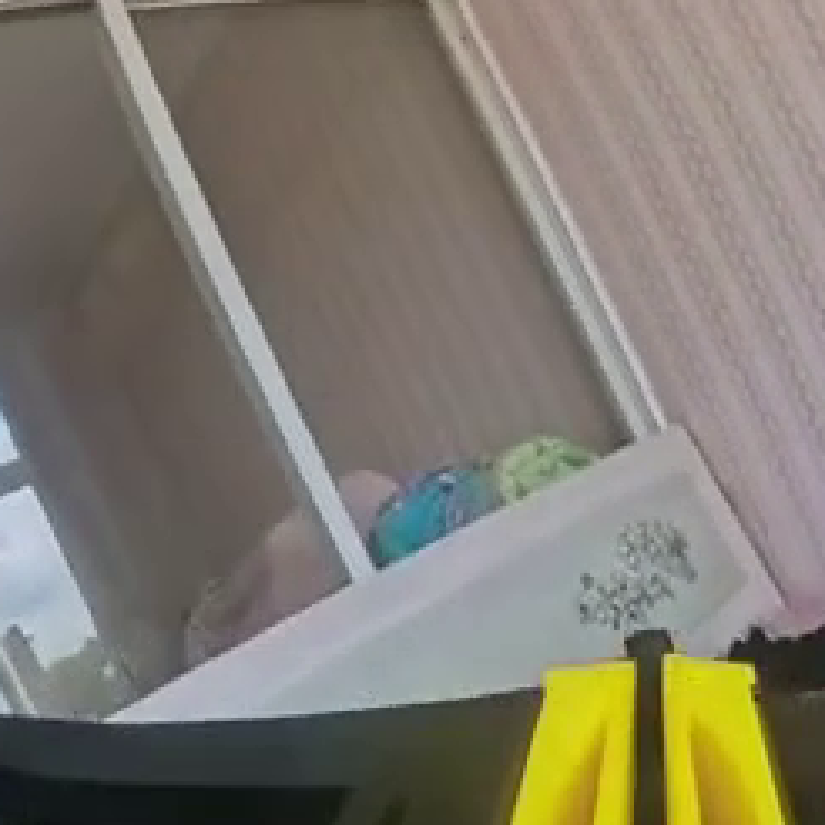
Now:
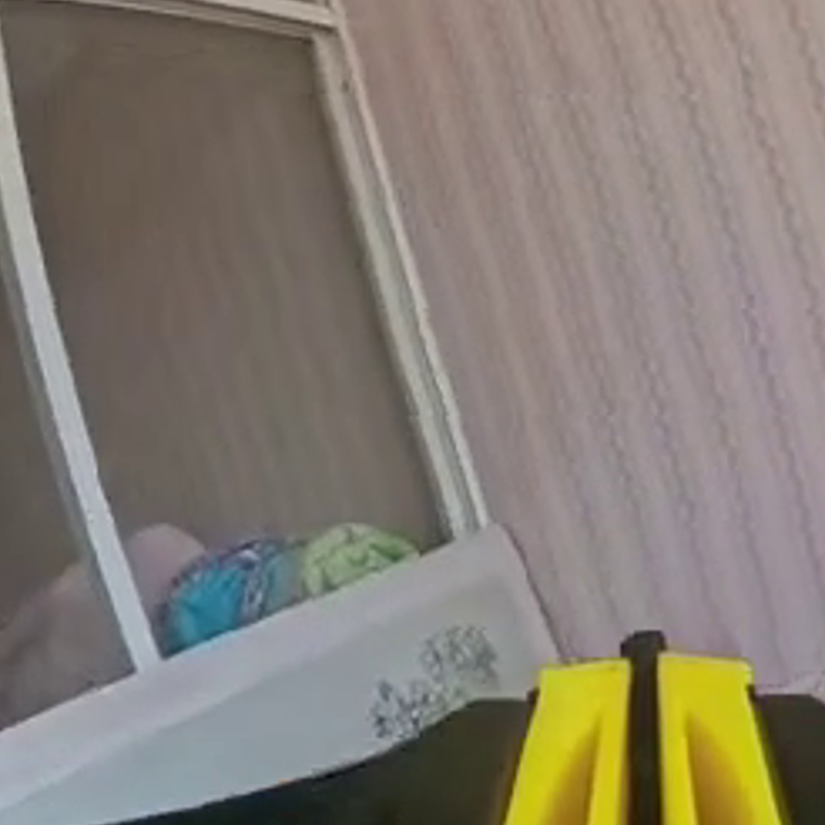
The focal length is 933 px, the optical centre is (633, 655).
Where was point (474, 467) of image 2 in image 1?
[644, 371]
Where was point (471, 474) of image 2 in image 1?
[642, 377]
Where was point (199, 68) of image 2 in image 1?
[328, 45]
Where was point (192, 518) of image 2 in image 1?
[385, 457]
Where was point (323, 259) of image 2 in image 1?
[474, 200]
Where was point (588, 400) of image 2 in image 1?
[742, 293]
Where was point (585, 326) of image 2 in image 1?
[728, 224]
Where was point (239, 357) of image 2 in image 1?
[411, 298]
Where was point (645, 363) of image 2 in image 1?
[790, 250]
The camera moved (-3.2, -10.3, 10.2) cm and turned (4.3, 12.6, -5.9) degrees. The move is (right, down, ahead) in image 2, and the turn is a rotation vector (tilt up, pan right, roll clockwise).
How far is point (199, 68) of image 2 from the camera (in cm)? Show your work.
Same point in image 1: (328, 45)
Lens distortion: too large to triangulate
Estimated depth ≈ 157.2 cm
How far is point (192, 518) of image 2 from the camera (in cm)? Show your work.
Same point in image 1: (385, 457)
Lens distortion: too large to triangulate
Estimated depth ≈ 160.8 cm
